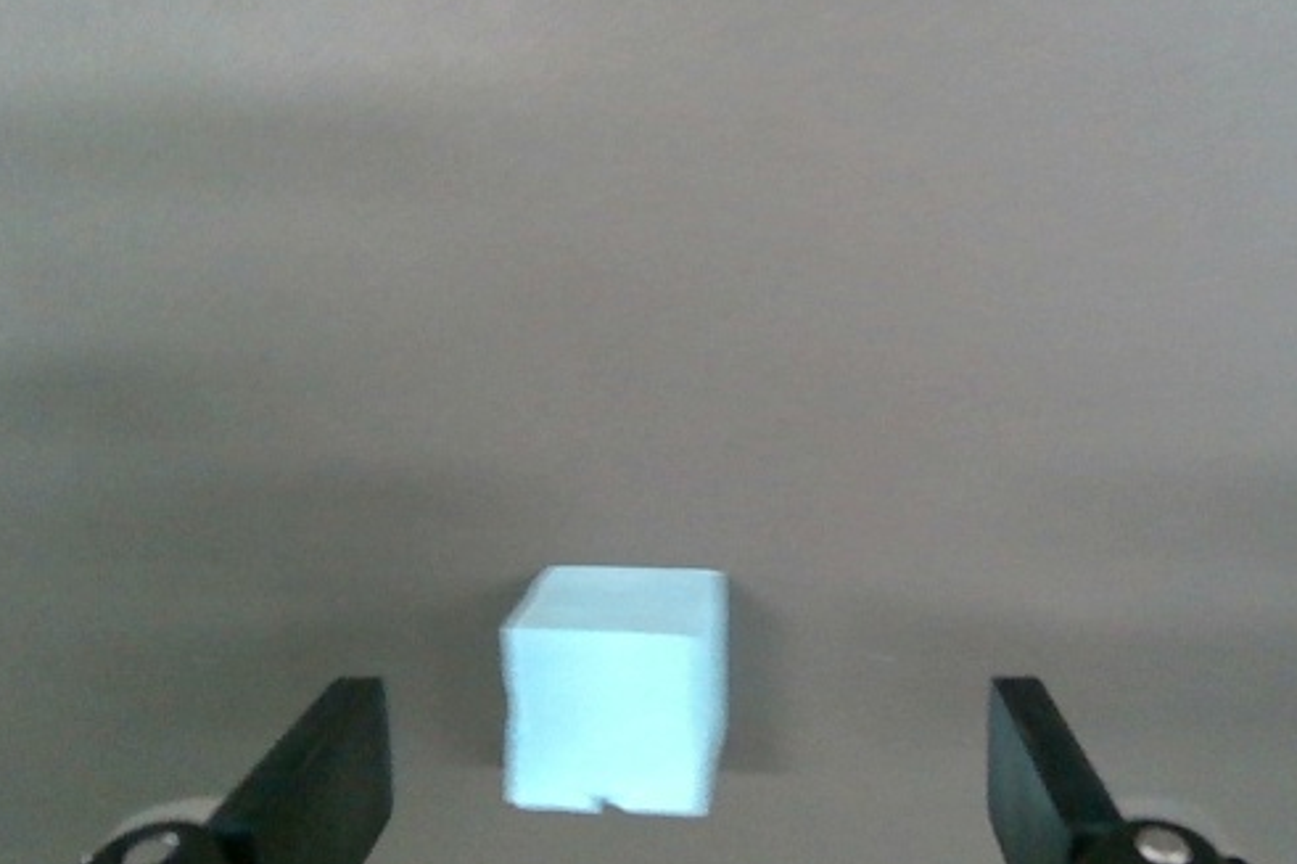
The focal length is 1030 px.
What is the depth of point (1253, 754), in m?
0.363
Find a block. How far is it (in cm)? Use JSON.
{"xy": [608, 651], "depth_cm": 29.9}
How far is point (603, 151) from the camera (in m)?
0.345
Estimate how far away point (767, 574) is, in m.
0.361
